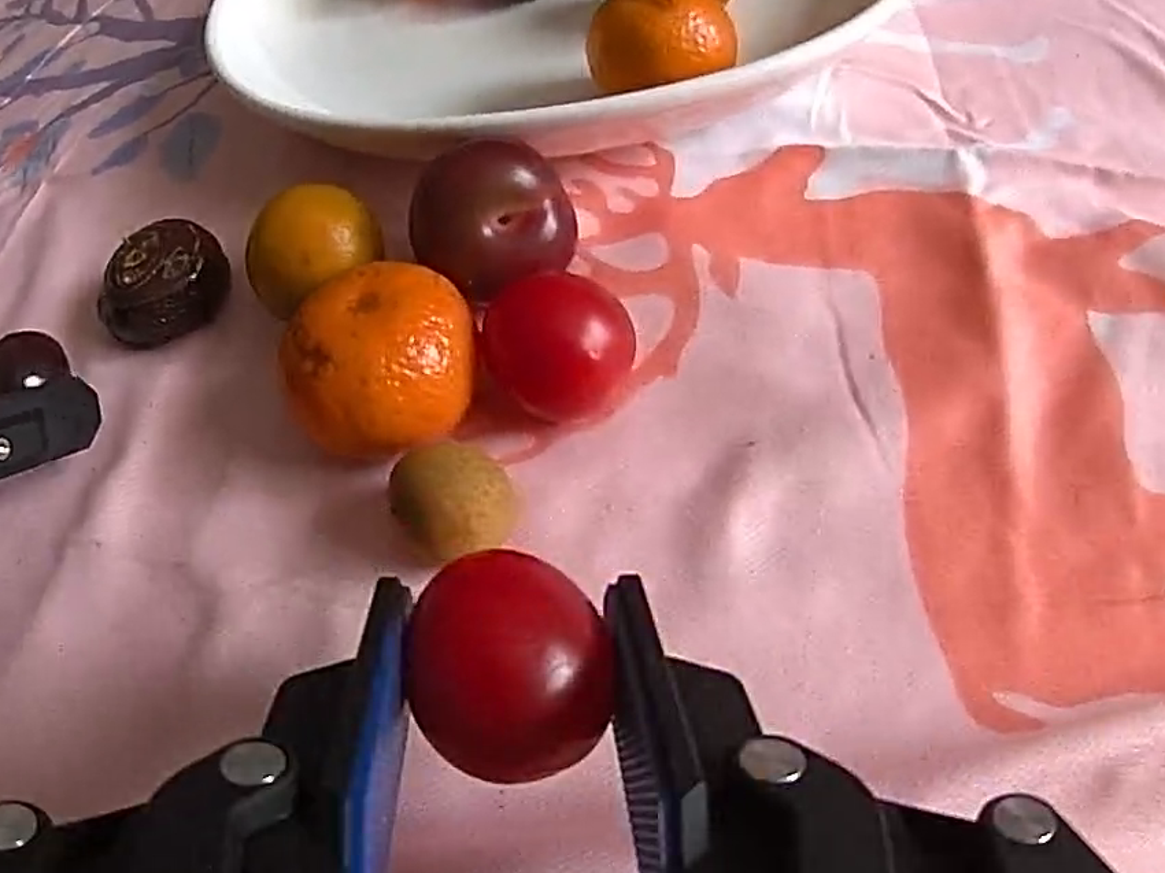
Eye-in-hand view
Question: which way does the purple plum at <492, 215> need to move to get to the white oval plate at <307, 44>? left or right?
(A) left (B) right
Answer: (A) left

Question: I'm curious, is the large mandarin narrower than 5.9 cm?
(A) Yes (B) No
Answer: (A) Yes

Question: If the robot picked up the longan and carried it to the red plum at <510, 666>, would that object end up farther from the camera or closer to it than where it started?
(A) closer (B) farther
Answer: (A) closer

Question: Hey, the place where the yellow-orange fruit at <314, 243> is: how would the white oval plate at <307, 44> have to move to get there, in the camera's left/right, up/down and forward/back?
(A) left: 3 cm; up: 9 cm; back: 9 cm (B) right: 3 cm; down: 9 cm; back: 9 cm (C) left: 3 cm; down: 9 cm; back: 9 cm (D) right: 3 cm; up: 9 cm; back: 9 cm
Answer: (B) right: 3 cm; down: 9 cm; back: 9 cm

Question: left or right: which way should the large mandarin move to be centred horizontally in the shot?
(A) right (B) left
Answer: (A) right

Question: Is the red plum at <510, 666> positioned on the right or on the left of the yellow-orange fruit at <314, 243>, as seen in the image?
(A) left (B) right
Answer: (B) right

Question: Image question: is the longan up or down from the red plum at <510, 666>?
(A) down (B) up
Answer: (B) up

